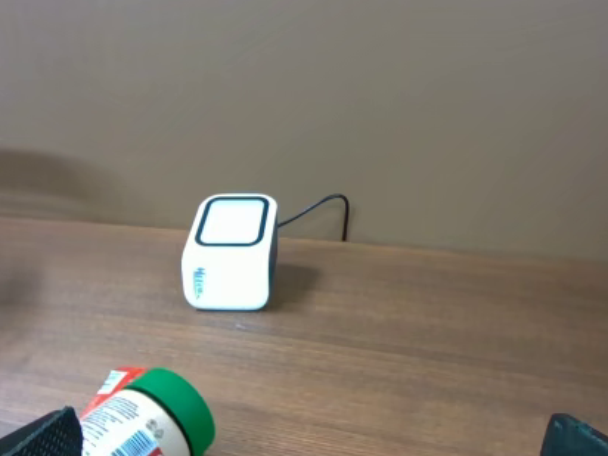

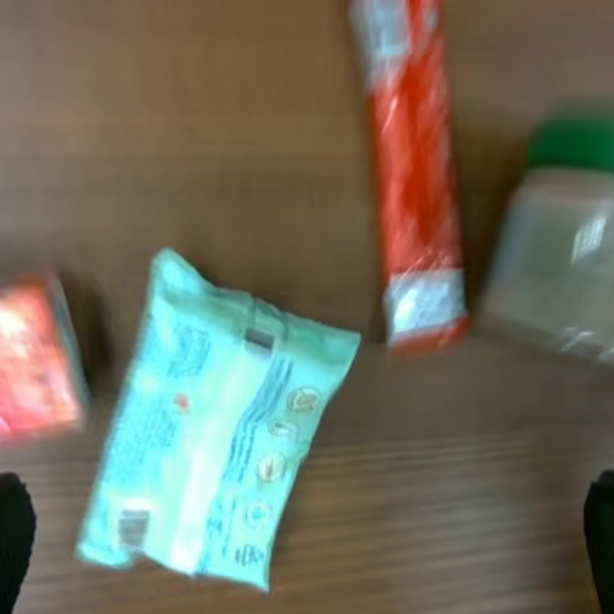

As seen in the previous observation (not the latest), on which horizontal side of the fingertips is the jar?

left

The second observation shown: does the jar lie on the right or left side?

right

